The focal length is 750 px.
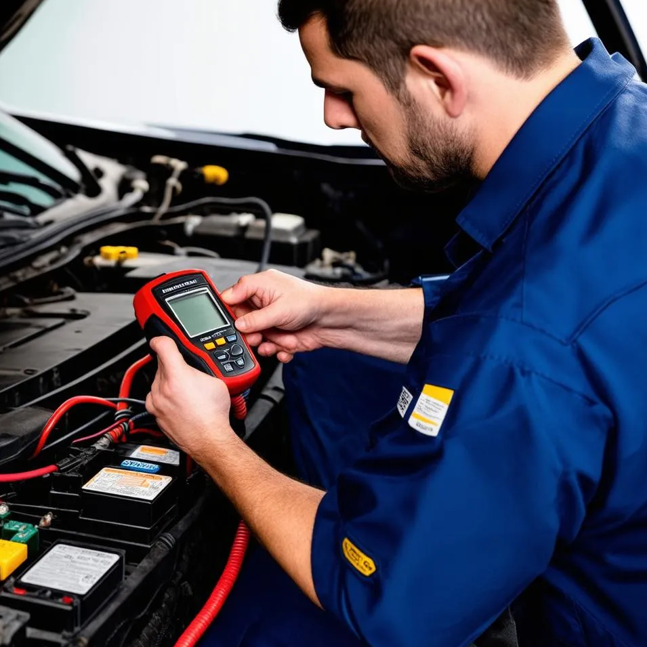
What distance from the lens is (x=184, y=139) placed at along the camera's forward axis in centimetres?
202

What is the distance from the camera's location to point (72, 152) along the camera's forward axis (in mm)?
1923

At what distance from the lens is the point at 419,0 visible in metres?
0.75

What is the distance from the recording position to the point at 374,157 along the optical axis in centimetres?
197

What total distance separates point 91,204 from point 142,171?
13.2 inches

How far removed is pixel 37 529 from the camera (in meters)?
0.74

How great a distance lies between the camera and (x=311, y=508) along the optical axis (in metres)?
0.82

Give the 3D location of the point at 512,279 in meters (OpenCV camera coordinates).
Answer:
(0.18, -0.04, 0.71)

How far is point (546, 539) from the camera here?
2.26ft

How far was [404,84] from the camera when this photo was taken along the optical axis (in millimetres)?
798

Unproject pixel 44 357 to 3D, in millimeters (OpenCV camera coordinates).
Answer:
(-397, 48, 1073)

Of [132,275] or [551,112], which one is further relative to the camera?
[132,275]

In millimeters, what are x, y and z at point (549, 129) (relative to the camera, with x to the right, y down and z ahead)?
(236, -202, 785)

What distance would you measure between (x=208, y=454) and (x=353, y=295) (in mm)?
434

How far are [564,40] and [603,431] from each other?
1.38ft

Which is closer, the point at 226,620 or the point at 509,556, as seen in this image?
the point at 509,556

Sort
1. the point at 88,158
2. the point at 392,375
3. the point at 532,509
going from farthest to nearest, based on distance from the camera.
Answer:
the point at 88,158 > the point at 392,375 > the point at 532,509

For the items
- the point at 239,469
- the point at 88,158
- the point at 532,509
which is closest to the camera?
the point at 532,509

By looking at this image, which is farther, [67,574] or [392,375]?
[392,375]

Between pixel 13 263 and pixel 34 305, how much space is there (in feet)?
0.34

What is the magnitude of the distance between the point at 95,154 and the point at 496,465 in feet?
5.62

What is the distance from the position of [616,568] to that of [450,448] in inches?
10.5

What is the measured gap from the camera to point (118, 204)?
173cm
